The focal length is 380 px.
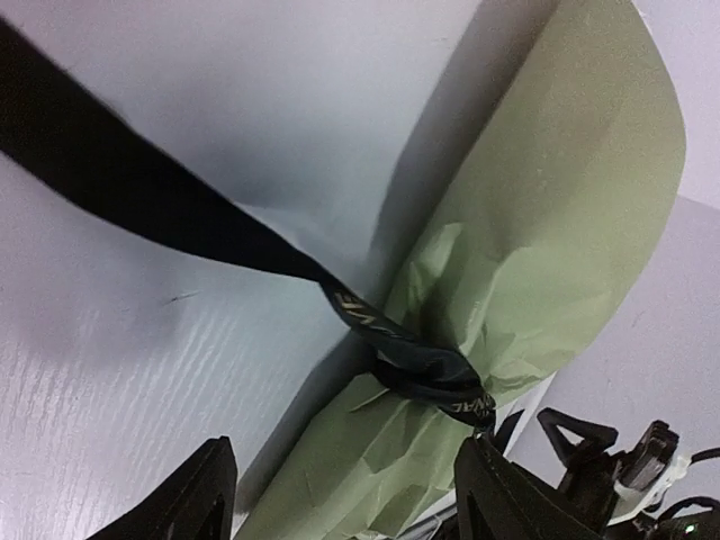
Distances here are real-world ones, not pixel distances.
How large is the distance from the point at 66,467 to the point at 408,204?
0.173m

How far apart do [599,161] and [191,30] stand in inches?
6.05

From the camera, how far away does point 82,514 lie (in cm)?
10.3

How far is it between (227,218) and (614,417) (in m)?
0.806

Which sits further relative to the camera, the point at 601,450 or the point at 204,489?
the point at 601,450

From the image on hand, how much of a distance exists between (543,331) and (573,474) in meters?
0.232

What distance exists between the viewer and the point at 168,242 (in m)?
0.100

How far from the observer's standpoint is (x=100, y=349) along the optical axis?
95mm

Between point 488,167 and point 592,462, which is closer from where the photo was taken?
point 488,167

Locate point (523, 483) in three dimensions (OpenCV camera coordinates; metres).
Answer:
(0.037, 0.047, 0.066)

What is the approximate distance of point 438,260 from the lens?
0.480 ft

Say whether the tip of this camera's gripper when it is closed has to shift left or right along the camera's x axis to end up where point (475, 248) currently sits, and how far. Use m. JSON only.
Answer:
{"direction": "right", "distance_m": 0.047}

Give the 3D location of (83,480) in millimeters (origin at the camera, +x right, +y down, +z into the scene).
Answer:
(-98, 80, 101)

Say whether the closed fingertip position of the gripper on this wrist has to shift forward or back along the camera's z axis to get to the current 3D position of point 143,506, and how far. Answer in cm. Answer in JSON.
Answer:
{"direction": "back", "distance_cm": 3.7}

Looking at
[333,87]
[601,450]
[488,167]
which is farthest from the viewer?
[601,450]

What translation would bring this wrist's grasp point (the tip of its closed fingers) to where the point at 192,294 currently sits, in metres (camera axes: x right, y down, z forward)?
(-0.049, -0.042, 0.018)

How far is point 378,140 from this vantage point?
139 mm

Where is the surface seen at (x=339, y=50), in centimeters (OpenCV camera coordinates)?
(-0.4, -7.0, 11.3)

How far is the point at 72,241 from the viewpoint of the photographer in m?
0.081

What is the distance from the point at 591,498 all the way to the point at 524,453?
0.495 m

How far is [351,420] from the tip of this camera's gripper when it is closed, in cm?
6.6

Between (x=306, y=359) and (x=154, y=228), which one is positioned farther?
(x=306, y=359)

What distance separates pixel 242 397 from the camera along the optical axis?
0.141 m

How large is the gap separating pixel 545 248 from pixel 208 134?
0.411ft

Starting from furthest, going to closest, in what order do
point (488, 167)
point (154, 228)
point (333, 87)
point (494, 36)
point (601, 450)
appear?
point (601, 450)
point (494, 36)
point (488, 167)
point (333, 87)
point (154, 228)

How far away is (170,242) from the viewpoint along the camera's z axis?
0.100m

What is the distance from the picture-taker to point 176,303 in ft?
0.355
